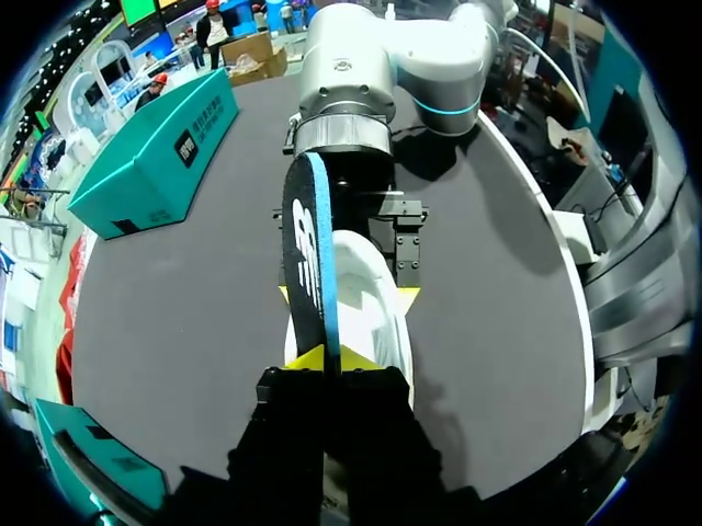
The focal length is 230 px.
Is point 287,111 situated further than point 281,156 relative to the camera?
Yes

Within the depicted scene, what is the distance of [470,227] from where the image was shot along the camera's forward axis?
277 millimetres

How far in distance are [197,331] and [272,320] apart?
10.2 centimetres

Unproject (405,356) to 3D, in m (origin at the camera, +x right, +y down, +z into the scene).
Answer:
(0.039, 0.059, 0.133)

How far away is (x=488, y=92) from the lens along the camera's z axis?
5.136ft

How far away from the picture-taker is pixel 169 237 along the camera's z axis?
0.30 m

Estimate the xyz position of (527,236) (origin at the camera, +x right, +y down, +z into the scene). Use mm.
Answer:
(278, -39, 268)

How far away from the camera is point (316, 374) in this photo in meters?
0.08

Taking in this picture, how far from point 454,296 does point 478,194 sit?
17.8 centimetres

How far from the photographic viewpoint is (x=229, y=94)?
15.64 inches

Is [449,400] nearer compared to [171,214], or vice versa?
[449,400]

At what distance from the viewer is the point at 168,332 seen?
0.760 ft

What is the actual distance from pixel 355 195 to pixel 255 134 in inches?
14.17

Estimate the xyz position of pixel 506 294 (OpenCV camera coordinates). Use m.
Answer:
(0.202, 0.040, 0.234)

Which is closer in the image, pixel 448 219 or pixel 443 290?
pixel 443 290

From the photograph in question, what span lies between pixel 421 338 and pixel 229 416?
8.92 inches

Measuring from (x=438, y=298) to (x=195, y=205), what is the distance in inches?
15.11

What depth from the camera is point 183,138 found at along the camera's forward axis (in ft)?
0.91

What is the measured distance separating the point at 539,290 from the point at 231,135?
62.6cm

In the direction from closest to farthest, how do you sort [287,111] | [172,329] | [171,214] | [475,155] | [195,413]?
[195,413], [172,329], [171,214], [475,155], [287,111]

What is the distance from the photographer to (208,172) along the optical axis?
14.08 inches

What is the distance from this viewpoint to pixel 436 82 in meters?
0.18

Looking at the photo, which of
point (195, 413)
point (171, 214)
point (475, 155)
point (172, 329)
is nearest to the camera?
point (195, 413)
